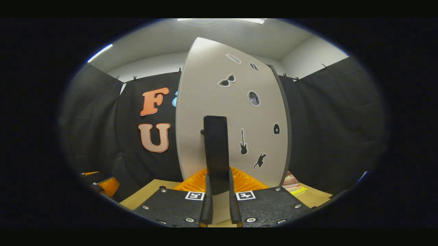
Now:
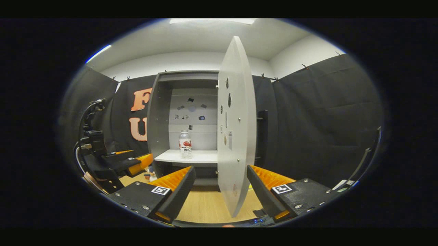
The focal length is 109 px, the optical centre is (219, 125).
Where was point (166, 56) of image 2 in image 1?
[175, 57]
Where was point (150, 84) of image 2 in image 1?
[163, 83]
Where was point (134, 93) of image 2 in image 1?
[143, 94]
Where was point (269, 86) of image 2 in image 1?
[294, 86]
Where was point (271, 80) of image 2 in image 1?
[293, 79]
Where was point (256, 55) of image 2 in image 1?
[267, 55]
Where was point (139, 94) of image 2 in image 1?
[149, 96]
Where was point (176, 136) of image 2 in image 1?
hidden
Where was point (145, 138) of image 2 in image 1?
[161, 149]
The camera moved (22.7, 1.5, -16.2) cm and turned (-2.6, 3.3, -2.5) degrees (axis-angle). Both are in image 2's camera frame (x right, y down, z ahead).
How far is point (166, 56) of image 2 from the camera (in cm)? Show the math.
In image 1: (175, 57)
Lens distortion: too large to triangulate
Depth by eye ≈ 160.3 cm
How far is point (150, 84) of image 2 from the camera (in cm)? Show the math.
In image 1: (163, 83)
Lens distortion: too large to triangulate
Depth by eye ≈ 97.8 cm
